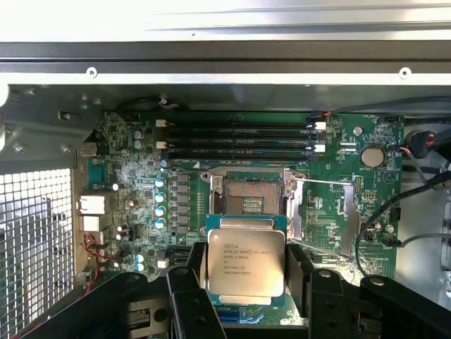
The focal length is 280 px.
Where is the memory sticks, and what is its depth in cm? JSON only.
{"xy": [239, 138], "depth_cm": 27.4}
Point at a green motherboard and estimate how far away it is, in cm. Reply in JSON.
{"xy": [130, 165], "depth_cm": 28.7}
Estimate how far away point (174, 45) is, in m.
0.121
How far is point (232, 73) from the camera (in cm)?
12.2
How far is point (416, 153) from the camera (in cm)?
23.9
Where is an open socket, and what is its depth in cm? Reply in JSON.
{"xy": [249, 198], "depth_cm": 27.4}
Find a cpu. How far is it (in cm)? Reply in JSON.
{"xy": [245, 258], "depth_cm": 14.0}
